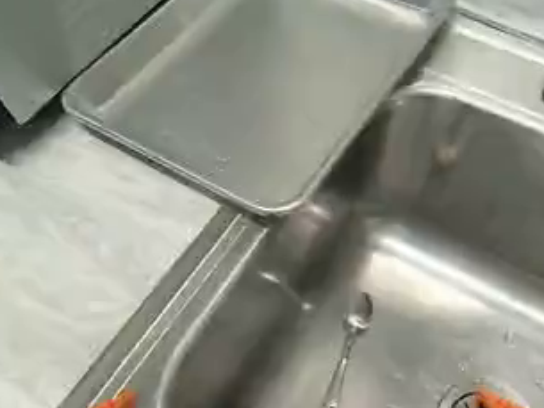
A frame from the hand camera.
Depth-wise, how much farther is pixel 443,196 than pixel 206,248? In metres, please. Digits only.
0.15
